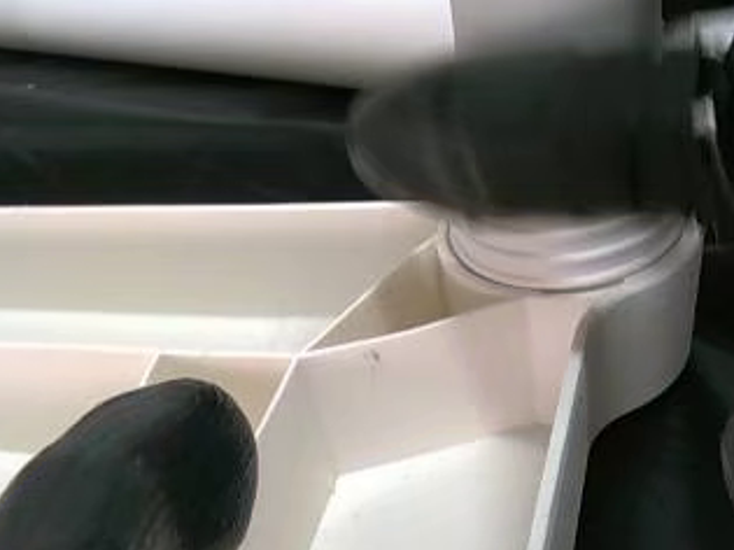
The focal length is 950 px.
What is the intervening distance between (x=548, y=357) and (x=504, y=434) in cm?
2.1

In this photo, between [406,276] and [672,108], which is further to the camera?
[406,276]

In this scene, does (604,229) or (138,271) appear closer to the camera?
(604,229)

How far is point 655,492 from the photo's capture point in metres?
0.182

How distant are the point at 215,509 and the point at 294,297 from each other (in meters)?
0.151

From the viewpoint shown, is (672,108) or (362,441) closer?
(672,108)

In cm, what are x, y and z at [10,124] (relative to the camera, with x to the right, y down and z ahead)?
(-13.6, -5.7, 37.5)

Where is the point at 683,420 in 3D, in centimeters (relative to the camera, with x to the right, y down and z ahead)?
(6.8, 3.1, 19.7)

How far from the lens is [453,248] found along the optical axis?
190 mm

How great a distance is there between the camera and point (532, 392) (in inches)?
7.47

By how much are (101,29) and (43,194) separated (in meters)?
0.101

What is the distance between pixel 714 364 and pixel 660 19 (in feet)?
0.274

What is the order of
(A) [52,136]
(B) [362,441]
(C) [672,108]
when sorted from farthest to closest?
(A) [52,136]
(B) [362,441]
(C) [672,108]

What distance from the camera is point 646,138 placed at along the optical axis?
14.9 cm

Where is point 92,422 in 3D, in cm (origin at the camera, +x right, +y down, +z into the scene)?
(-2.4, 1.3, 8.3)

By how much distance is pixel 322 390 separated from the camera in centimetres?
18.8

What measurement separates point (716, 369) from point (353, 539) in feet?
0.301

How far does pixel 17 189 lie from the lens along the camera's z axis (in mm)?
351

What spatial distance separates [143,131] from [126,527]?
29.6 centimetres

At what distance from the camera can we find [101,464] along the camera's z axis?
0.074m

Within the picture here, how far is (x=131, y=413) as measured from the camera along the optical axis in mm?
84

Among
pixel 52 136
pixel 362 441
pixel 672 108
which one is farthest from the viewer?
pixel 52 136

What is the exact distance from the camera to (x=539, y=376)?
0.187m
